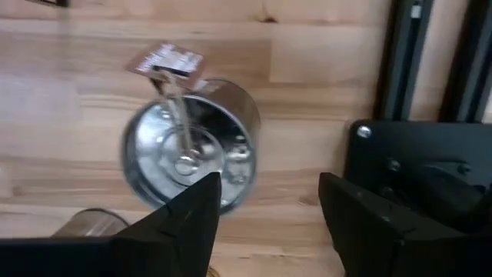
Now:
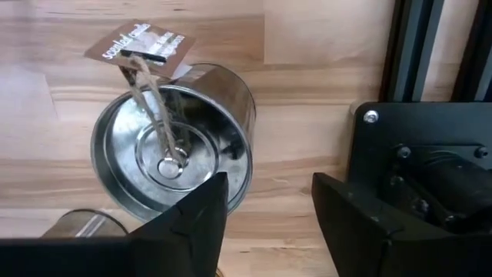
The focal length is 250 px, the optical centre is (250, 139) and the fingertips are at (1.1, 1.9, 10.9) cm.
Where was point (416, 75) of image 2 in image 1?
[404, 97]
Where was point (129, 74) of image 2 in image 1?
[158, 85]
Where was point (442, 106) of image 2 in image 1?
[429, 125]
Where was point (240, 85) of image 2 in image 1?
[248, 98]
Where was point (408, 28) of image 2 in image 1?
[396, 55]
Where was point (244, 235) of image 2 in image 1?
[244, 240]
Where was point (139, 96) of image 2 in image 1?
[165, 103]
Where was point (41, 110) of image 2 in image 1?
[69, 115]
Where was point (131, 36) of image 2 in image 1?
[159, 54]
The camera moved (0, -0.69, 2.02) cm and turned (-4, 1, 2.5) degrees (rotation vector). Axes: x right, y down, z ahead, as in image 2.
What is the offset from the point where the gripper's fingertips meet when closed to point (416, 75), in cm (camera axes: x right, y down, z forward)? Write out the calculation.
Same point in image 1: (404, 97)
Lens distortion: small
Without the rotation = (404, 97) rotated by (4, -1, -2.5) degrees = (398, 73)
Parallax in x = 398 - 416 = -18 px
Pixels from centre = 398 - 250 = 148 px
Depth = (focal length · move right - pixels from centre · move ahead) / parallax = (250 · 0 - 148 · 2.02) / (-18) = (0 - 298.96) / (-18) = -298.96 / (-18) = 16.6 cm
Right of the camera = (x - centre x) · depth / focal length = (416 - 250) · 16.6 / 250 = 11.0 cm
Down from the camera = (y - centre y) · depth / focal length = (75 - 139) · 16.6 / 250 = -4.2 cm
Offset = (right, down, depth) - fingertips = (11.0, -4.2, 16.6) - (1.1, 1.9, 10.9) = (9.9, -6.1, 5.7) cm
Between the fingers? no
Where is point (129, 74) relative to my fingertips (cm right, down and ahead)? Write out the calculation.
Same point in image 1: (158, 85)
Lens distortion: small
Without the rotation = (158, 85) rotated by (4, -1, -2.5) degrees = (149, 70)
Parallax in x = 149 - 129 = 20 px
Pixels from centre = 149 - 250 = -101 px
Depth = (focal length · move right - pixels from centre · move ahead) / parallax = (250 · 0 - (-101) · 2.02) / 20 = (0 - (-204.02)) / 20 = 204.02 / 20 = 10.2 cm
Right of the camera = (x - centre x) · depth / focal length = (129 - 250) · 10.2 / 250 = -4.9 cm
Down from the camera = (y - centre y) · depth / focal length = (74 - 139) · 10.2 / 250 = -2.7 cm
Offset = (right, down, depth) - fingertips = (-4.9, -2.7, 10.2) - (1.1, 1.9, 10.9) = (-6.0, -4.6, -0.7) cm
Between the fingers? no
